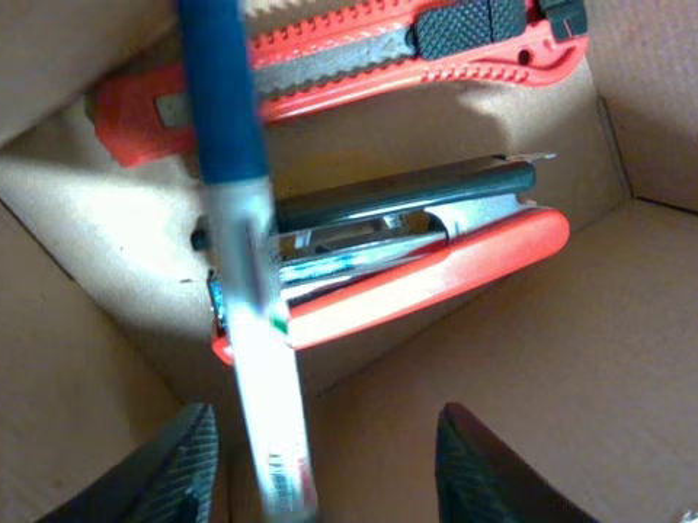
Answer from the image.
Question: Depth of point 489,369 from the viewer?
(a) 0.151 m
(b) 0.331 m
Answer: (a)

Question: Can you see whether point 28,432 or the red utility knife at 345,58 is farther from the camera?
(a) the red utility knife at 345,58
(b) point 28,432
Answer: (a)

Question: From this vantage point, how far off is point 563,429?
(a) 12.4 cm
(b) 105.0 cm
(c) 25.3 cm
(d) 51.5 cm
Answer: (a)

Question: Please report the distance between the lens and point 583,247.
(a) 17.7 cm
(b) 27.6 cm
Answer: (a)

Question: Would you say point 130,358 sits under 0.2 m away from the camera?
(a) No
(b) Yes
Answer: (b)

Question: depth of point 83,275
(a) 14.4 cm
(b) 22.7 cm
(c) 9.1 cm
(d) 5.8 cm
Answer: (a)

